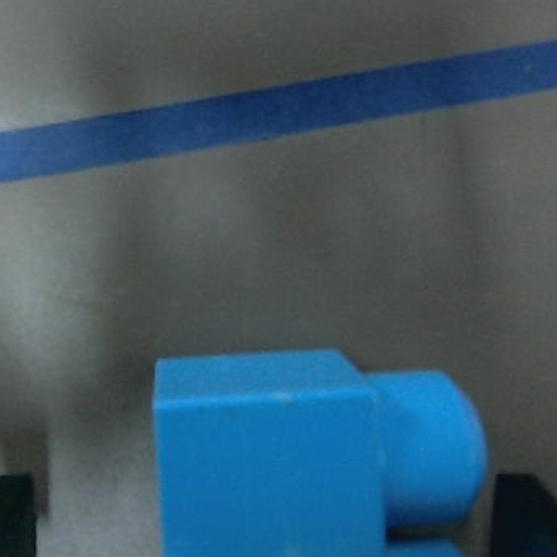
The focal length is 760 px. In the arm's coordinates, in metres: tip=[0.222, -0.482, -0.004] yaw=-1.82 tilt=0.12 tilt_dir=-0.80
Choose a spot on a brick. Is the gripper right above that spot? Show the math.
Brick: at (259, 461)
Going straight down, the gripper lands at: (269, 487)
Gap right in the picture ≈ -0.006 m
Gap up in the picture ≈ 0.018 m
Picture right, in the arm's axes = (cos(yaw), sin(yaw)) = (cos(-1.82), sin(-1.82)) = (-0.247, -0.969)
Picture up, in the arm's axes = (-sin(yaw), cos(yaw)) = (0.969, -0.247)
Move = gap right · picture right + gap up · picture up = -0.006 · (-0.247, -0.969) + 0.018 · (0.969, -0.247) = (0.019, 0.001) m
New position = tip + move = (0.222, -0.482) + (0.019, 0.001) = (0.241, -0.481) m
Distance to move = √(0.019² + 0.001²) = 0.019 m
Lined up (within 0.02 m)? 0.019 < 0.02, so yes
